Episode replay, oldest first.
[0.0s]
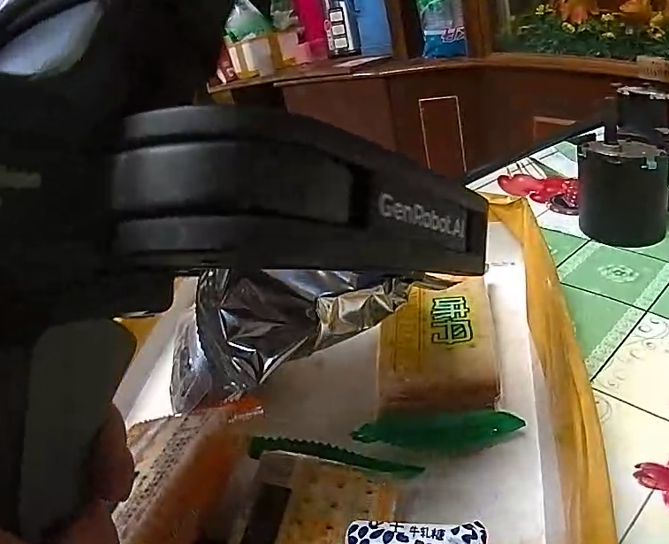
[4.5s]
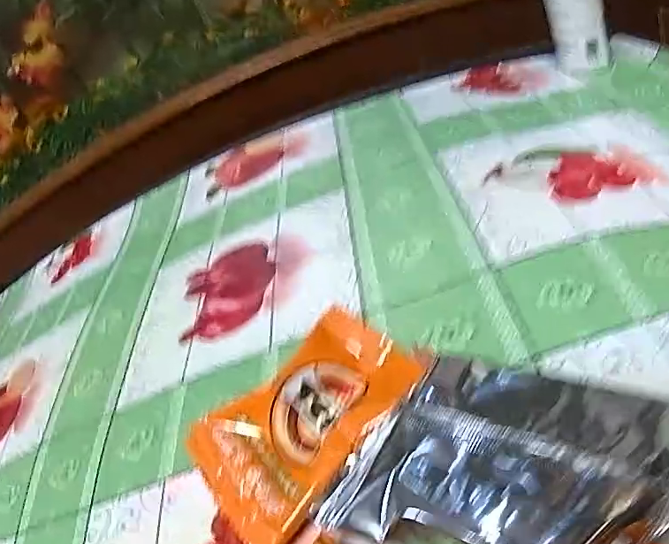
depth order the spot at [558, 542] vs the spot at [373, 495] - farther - the spot at [373, 495]
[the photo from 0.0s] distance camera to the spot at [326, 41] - 1748 mm
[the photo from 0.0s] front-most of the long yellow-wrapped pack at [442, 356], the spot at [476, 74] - the long yellow-wrapped pack at [442, 356]
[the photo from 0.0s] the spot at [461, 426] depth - 179 mm
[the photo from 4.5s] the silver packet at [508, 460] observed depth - 132 mm
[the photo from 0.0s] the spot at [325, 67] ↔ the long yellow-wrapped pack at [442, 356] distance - 1493 mm
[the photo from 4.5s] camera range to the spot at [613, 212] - 239 mm
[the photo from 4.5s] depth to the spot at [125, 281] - 393 mm
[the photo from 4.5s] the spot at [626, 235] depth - 222 mm
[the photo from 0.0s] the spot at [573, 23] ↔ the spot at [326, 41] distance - 856 mm
